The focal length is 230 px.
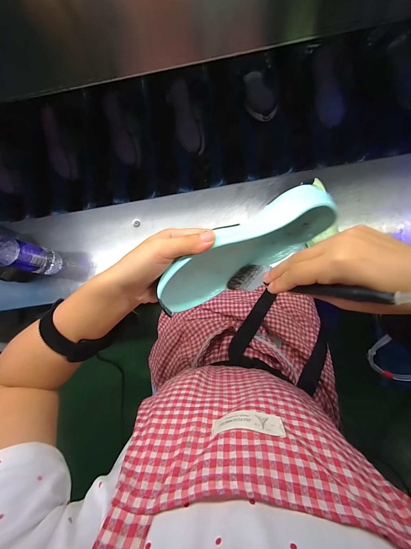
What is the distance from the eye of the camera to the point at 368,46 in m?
0.666

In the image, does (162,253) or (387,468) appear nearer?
(162,253)

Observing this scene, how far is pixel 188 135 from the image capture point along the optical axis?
64.0 cm

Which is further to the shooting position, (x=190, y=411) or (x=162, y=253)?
(x=190, y=411)

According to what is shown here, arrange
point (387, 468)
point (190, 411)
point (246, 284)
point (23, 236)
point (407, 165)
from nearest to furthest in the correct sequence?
1. point (190, 411)
2. point (246, 284)
3. point (387, 468)
4. point (407, 165)
5. point (23, 236)

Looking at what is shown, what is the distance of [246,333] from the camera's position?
44.1cm

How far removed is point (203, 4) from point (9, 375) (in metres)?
0.746

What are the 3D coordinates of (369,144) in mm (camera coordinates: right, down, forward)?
(491, -389, 684)

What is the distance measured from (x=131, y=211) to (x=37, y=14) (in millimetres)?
359

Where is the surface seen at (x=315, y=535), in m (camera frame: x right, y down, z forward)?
(0.067, 0.159, 0.139)

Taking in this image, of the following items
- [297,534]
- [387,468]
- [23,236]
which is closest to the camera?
[297,534]

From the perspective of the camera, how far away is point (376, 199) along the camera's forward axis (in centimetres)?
56.1

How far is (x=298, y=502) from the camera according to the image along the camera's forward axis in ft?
0.504

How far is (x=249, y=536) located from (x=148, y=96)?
36.36 inches

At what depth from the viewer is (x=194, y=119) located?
621mm

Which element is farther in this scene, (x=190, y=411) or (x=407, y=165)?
(x=407, y=165)

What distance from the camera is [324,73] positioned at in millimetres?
591

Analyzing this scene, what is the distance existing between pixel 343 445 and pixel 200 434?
0.435 feet

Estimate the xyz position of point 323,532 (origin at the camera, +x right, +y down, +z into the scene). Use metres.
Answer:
(0.072, 0.158, 0.140)

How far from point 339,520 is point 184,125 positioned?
0.767 meters

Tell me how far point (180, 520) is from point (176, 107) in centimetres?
79.0

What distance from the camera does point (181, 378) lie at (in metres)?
0.312

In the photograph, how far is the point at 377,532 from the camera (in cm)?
13.8
